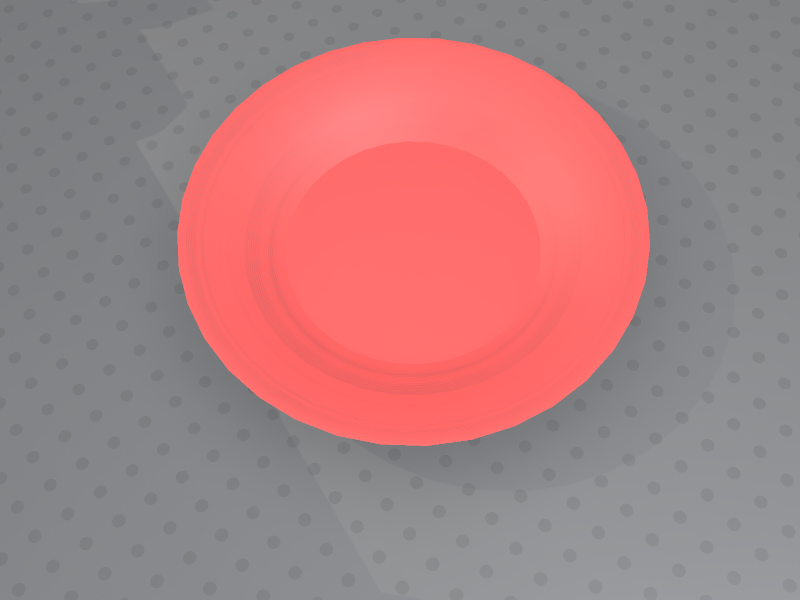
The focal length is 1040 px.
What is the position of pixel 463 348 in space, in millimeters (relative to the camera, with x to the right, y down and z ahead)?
(24, 18, 393)

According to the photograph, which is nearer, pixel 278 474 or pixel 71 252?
pixel 278 474

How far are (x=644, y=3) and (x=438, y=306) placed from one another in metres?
0.182

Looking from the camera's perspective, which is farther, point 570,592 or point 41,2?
point 41,2

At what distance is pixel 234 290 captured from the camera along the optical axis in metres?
0.393

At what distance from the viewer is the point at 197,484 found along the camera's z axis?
0.375 meters

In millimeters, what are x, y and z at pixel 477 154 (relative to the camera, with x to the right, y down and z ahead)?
(32, -60, 432)

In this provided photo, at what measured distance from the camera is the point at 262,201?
1.369ft

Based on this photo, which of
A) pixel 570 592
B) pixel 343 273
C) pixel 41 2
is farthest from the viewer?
pixel 41 2

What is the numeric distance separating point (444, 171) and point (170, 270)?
0.388 feet

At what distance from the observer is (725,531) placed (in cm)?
36.4

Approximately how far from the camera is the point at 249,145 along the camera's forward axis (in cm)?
41.9

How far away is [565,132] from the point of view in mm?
420

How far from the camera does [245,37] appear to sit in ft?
1.534

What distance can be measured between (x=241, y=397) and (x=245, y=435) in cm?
1.5

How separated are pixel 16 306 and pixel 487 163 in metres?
0.197

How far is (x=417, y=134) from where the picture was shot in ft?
1.429
